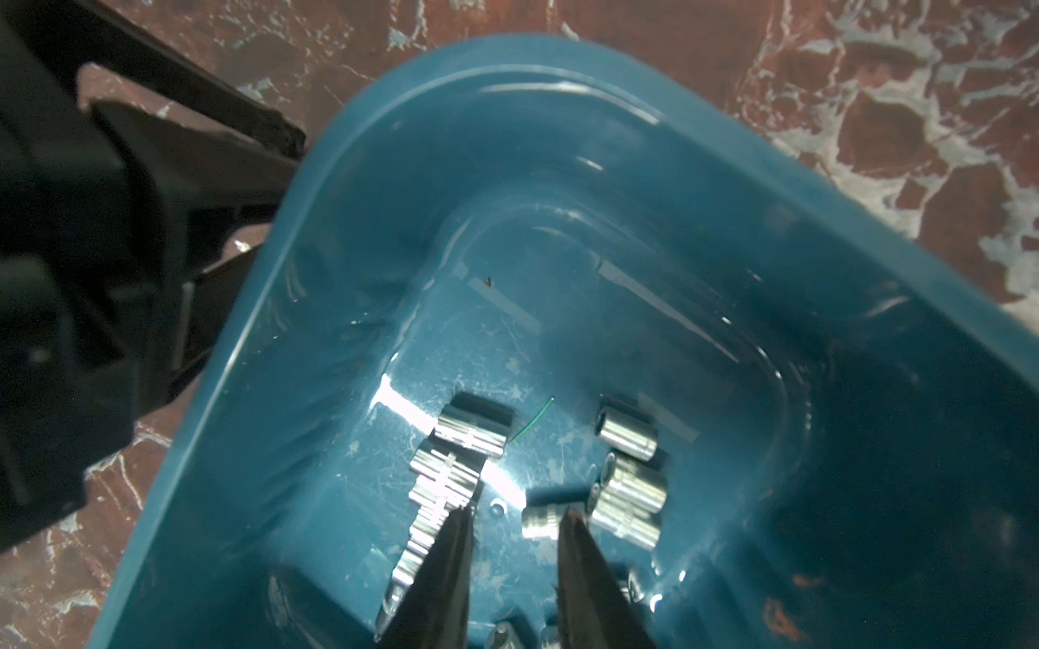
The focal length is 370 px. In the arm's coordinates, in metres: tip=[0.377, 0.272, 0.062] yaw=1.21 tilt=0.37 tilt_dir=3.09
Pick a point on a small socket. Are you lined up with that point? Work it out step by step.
Small socket: pixel (538, 523)
Spot straight below the gripper: (527, 447)
Gap right in the picture ≈ 0.005 m
Gap up in the picture ≈ -0.024 m
Picture right, in the arm's axes = (cos(yaw), sin(yaw)) = (cos(1.21), sin(1.21)) = (0.353, 0.936)
Picture up, in the arm's axes = (-sin(yaw), cos(yaw)) = (-0.936, 0.353)
Move = gap right * picture right + gap up * picture up = 0.005 * (0.353, 0.936) + (-0.024) * (-0.936, 0.353) = (0.024, -0.004) m
Goal = tip + move = (0.377, 0.272) + (0.024, -0.004) = (0.401, 0.268) m
Length of the move = sqrt(0.024^2 + (-0.004)^2) = 0.024 m
Lined up (within 0.02 m)? 0.024 >= 0.02, so no
